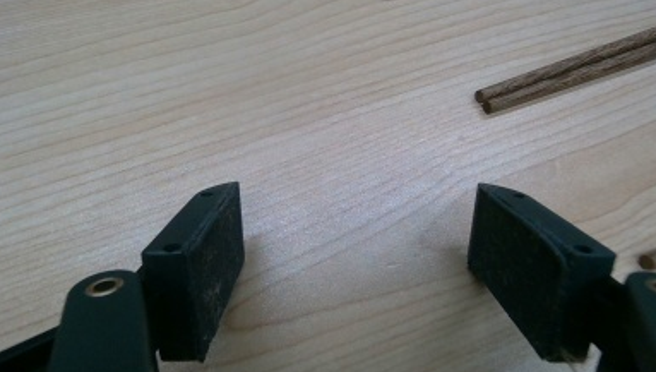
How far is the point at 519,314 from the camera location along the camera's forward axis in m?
0.077

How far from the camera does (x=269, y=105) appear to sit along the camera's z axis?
14.1 cm

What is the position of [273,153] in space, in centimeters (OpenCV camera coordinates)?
(-1.9, -1.1, 13.1)

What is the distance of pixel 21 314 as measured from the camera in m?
0.103

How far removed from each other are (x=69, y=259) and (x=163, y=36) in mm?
99

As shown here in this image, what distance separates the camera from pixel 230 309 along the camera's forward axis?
105mm

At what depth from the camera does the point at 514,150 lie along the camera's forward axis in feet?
0.434

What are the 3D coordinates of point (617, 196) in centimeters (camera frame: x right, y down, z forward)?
(9.5, 0.3, 12.3)

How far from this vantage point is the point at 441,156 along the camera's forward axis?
0.130m

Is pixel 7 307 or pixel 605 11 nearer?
pixel 7 307

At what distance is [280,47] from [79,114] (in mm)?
82

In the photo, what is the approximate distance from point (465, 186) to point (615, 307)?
66 millimetres

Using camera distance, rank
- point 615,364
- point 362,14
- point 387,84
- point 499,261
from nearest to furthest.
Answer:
point 615,364 < point 499,261 < point 387,84 < point 362,14

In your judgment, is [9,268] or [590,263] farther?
[9,268]

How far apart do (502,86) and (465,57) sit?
0.022m

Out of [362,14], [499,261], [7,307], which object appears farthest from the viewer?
[362,14]

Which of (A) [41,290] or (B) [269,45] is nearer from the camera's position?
(A) [41,290]

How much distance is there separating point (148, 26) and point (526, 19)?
0.549ft

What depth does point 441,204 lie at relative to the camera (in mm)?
122

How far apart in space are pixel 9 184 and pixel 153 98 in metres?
0.056

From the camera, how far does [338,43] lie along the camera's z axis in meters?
0.157

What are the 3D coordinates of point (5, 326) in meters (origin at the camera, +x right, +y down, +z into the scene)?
(-0.091, 0.040, 0.102)

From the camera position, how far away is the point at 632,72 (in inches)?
5.90
